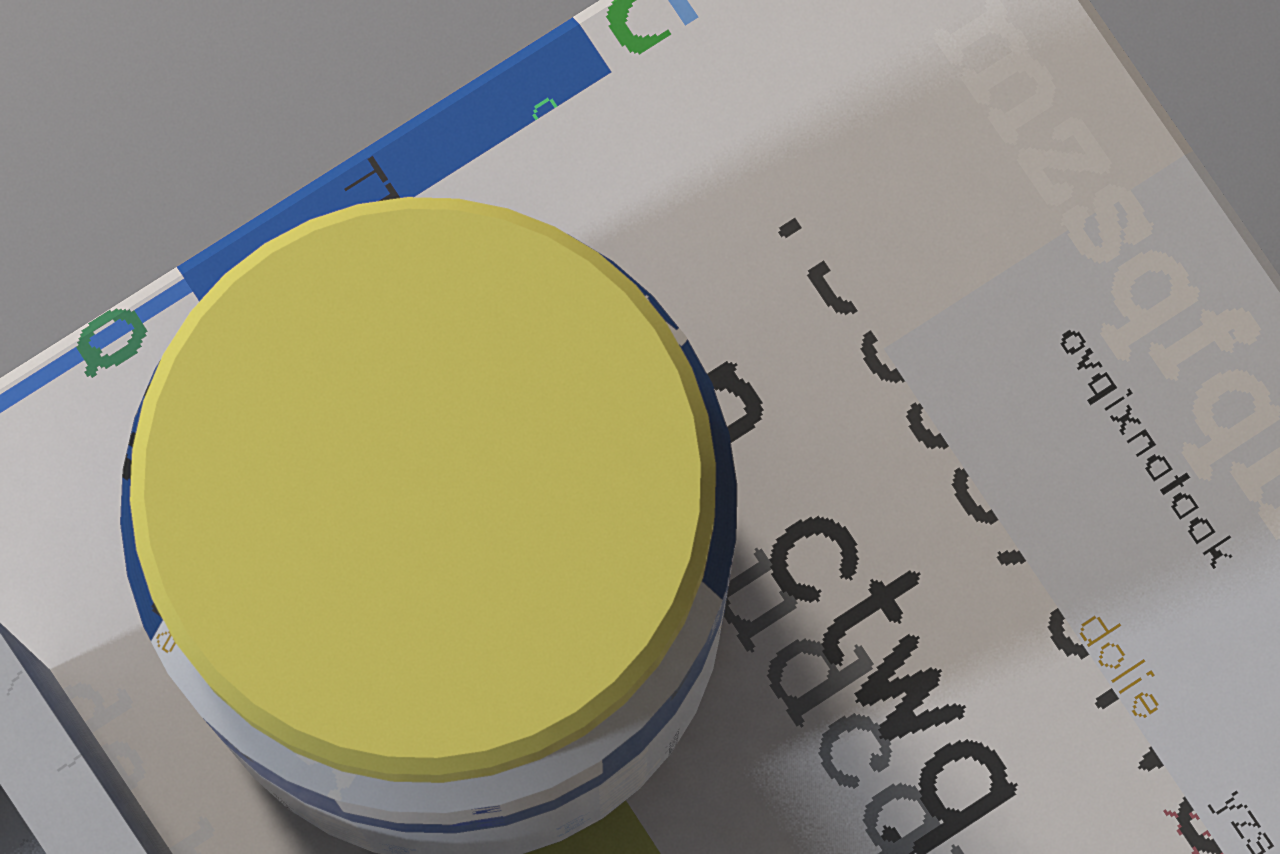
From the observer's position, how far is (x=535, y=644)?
0.576 meters

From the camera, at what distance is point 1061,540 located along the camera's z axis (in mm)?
693

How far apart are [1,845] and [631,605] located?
0.483 ft

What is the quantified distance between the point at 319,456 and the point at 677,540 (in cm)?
4.8

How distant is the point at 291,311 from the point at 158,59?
82.9 centimetres

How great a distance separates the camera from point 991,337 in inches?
27.49

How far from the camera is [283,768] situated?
23.31 inches

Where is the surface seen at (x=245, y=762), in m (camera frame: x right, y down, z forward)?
(-0.055, 0.047, 0.629)

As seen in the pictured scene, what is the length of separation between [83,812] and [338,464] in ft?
0.220

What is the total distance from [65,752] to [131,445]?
45mm

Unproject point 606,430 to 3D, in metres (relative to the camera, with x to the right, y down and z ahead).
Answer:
(-0.004, 0.000, 0.581)

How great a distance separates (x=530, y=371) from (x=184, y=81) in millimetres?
833

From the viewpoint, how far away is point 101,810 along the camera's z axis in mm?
610

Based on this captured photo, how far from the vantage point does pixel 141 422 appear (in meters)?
0.583

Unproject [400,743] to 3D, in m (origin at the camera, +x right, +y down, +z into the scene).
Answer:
(-0.031, 0.041, 0.574)

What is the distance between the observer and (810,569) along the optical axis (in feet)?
2.270

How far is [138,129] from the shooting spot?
1.396 metres

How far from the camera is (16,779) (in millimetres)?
611
